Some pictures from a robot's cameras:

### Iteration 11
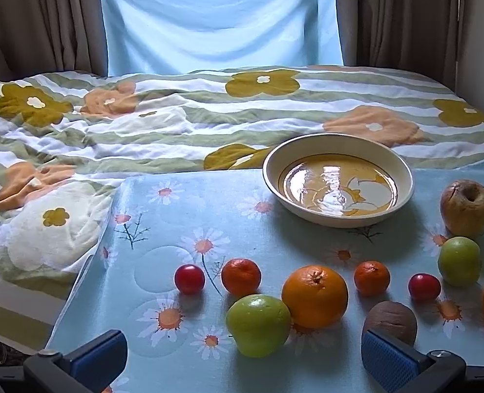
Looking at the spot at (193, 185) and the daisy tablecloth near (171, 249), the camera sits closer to the daisy tablecloth near (171, 249).
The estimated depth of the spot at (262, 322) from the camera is 27.7 cm.
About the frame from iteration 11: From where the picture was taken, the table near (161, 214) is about 46.6 cm away.

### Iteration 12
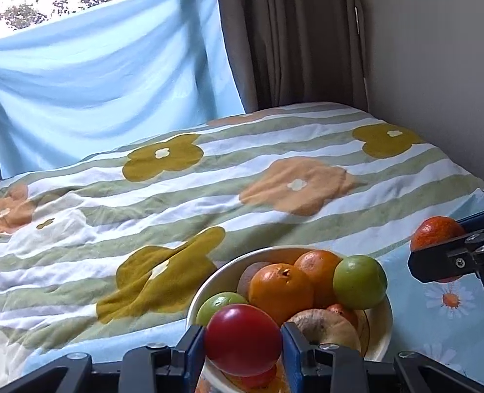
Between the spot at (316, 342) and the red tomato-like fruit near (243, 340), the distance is 15.9 cm.
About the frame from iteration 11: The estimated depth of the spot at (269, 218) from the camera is 44.4 cm.
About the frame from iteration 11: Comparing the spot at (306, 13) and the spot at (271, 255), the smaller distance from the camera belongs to the spot at (271, 255).
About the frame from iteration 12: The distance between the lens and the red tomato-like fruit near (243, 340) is 12.8 cm.
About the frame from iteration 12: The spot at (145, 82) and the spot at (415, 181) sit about 113.2 cm from each other.
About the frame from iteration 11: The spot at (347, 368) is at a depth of 27.7 cm.
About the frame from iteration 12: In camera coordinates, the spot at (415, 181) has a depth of 81.5 cm.
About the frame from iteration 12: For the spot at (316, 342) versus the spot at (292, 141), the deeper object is the spot at (292, 141).
